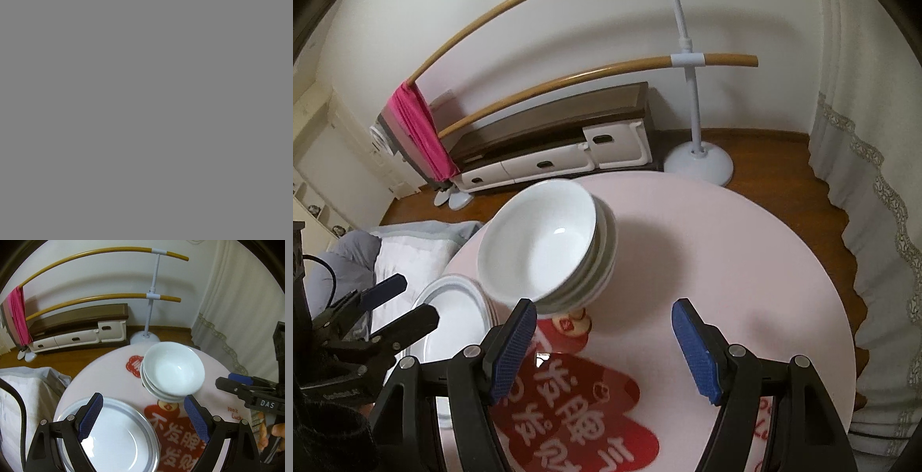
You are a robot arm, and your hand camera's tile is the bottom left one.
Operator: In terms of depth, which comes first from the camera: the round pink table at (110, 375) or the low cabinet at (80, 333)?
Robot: Looks like the round pink table.
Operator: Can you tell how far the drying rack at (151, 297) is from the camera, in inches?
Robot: Approximately 29.9 in.
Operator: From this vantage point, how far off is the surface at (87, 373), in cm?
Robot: Close to 25.9 cm.
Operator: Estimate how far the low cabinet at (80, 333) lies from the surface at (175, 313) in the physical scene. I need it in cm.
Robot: Estimated: 110.2 cm.
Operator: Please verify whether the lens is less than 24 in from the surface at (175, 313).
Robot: no
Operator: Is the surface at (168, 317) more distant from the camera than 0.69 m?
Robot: yes
